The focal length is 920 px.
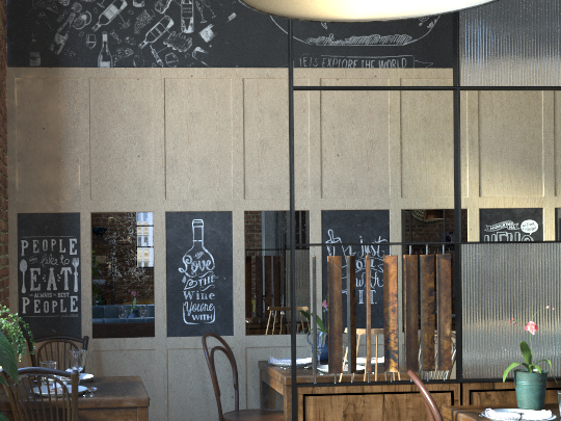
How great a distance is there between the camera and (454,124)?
4.12 meters

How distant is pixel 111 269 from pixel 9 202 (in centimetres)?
74

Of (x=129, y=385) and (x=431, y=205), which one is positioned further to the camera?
(x=431, y=205)

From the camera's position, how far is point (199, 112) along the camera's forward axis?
18.5 feet

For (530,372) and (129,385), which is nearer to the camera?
(530,372)

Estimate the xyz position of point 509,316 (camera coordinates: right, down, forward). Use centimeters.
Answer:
(98, 46, 413)

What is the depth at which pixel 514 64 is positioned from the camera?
419 centimetres

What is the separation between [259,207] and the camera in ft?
18.6

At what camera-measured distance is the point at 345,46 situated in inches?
231

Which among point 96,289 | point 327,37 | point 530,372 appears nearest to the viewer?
point 530,372

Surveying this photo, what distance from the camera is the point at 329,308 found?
12.9 ft

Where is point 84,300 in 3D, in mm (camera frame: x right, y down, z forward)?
(-1179, 545, 5425)

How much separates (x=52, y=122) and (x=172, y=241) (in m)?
1.03

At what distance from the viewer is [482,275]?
4.11m

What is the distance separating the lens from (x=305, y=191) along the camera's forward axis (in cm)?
575

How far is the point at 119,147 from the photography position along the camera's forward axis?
217 inches

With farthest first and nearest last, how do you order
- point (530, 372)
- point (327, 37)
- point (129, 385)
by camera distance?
point (327, 37), point (129, 385), point (530, 372)

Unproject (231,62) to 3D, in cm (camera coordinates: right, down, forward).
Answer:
(-31, -91, 570)

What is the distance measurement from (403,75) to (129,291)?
2.17 meters

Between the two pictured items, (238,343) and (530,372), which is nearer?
(530,372)

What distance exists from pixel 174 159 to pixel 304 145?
819mm

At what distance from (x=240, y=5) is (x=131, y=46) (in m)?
0.72

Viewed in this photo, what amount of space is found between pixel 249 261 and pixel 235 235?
7.3 inches
